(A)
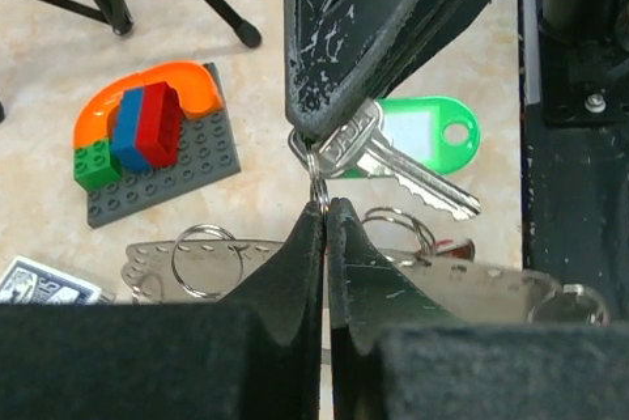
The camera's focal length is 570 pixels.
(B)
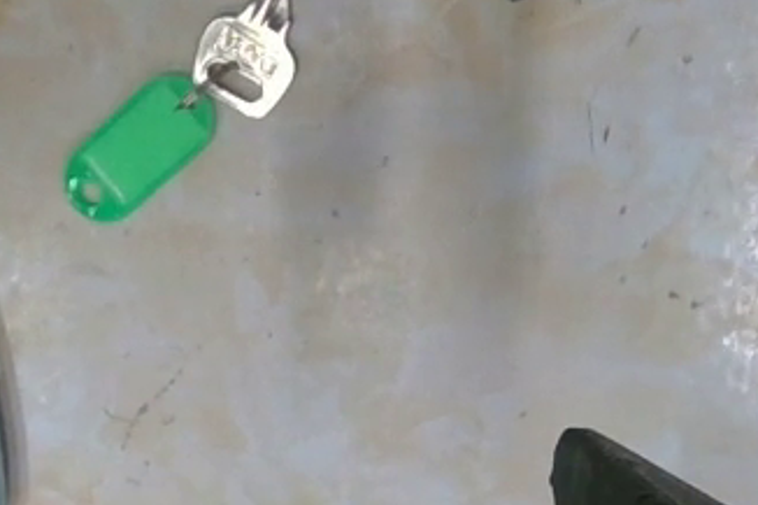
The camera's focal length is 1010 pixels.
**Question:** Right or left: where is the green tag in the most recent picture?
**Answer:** left

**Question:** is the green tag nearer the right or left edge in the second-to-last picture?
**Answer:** right

